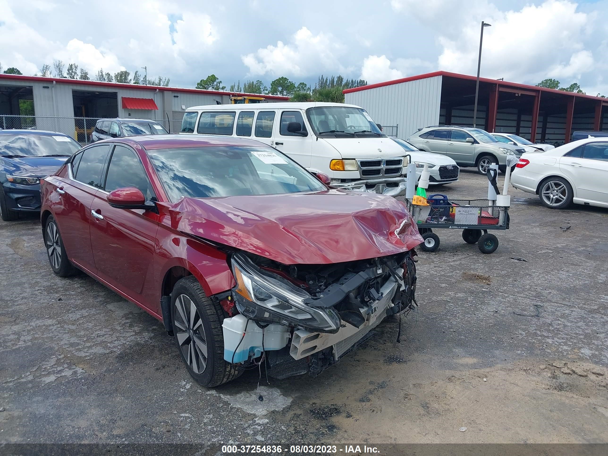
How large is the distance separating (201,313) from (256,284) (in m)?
0.49

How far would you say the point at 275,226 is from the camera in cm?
312

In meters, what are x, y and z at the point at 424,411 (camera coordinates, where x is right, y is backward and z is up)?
(0.77, -3.09, -1.17)

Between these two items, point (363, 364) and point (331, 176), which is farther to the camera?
point (331, 176)

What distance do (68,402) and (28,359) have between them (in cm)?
81

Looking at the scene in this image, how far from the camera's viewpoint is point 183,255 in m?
3.30

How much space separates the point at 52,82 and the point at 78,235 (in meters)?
30.4

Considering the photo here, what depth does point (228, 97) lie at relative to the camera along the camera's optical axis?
36.9m

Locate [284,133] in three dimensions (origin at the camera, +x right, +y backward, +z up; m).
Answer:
(-0.41, -10.09, 1.98)

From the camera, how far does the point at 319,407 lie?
3.13 m

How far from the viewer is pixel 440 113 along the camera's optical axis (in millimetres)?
33938

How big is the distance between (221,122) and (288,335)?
9.01m

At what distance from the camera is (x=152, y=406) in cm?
312

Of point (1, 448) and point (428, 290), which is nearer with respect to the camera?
point (1, 448)

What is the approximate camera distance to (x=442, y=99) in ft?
114

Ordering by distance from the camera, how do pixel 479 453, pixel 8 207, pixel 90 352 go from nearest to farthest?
pixel 479 453 < pixel 90 352 < pixel 8 207

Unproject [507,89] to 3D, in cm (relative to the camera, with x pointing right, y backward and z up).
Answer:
(1211, -2880, 823)

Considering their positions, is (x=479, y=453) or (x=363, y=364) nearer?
(x=479, y=453)

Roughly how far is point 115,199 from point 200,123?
845cm

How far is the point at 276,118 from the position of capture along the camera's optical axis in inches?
404

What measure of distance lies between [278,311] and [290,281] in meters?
0.23

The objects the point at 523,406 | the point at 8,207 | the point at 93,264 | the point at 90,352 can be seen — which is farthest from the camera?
the point at 8,207

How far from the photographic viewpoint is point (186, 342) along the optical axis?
343 centimetres
